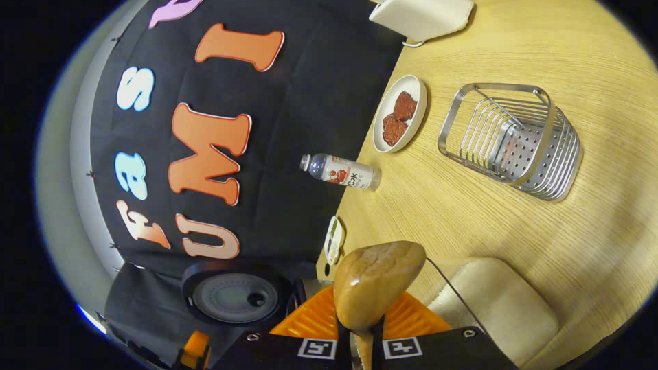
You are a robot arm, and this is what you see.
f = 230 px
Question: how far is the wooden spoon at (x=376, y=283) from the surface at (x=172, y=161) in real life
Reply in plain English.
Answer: 0.84 metres

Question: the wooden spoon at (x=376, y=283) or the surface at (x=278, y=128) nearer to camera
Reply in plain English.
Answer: I'd say the wooden spoon at (x=376, y=283).

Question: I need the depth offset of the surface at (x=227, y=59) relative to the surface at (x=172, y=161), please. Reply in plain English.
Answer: Looks like -0.13 metres.

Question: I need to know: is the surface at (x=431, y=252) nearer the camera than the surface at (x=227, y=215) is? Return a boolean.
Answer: true

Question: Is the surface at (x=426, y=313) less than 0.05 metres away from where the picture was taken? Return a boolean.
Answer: false

